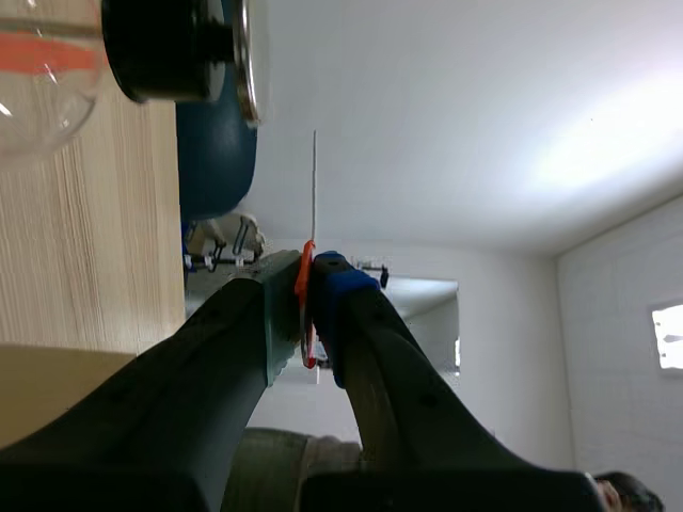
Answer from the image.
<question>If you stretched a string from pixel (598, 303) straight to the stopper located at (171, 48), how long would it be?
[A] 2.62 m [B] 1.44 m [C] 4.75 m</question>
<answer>A</answer>
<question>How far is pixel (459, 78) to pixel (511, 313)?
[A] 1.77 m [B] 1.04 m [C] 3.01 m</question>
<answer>A</answer>
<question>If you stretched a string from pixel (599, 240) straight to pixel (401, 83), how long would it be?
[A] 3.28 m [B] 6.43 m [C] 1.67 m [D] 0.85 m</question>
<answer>C</answer>
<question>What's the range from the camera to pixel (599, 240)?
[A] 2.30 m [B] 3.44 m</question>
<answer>A</answer>
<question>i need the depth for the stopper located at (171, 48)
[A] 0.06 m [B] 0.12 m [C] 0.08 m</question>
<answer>B</answer>
